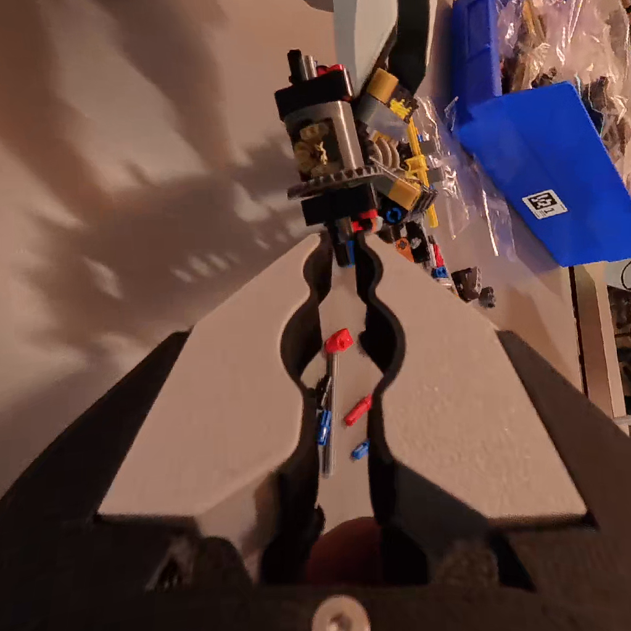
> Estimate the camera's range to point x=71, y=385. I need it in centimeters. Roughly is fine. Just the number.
16
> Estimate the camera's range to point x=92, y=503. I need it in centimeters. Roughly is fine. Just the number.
7
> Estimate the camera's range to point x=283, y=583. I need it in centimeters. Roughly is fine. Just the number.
20
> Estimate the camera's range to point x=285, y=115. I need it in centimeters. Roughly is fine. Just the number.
14
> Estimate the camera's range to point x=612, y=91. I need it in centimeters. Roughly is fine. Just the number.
38
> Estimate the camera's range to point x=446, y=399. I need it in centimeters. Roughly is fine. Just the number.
8
